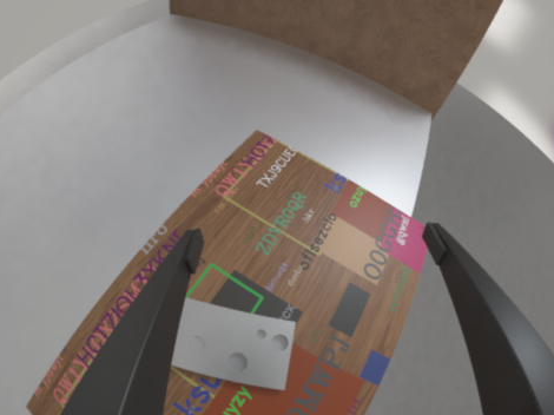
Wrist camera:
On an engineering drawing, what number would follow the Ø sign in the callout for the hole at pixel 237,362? 23 mm
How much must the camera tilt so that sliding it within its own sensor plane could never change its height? 33°
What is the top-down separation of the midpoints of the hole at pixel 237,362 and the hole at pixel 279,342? 55 mm
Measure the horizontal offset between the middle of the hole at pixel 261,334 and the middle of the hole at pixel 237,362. 45 mm
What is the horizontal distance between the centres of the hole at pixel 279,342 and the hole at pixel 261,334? 24 mm
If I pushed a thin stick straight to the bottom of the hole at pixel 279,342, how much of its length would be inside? 9 mm
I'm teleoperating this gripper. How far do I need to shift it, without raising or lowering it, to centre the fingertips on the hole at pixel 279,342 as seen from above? 34 mm
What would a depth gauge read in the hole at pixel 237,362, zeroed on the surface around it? 8 mm
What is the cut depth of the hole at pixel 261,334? 6 mm
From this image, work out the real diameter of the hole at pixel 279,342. 21 mm
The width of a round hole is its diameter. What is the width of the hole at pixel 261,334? 12 mm
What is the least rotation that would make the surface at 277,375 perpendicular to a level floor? 90°
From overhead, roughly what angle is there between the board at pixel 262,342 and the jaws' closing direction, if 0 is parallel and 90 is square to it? 10°
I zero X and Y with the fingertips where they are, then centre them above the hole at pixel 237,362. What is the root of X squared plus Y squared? 57 mm
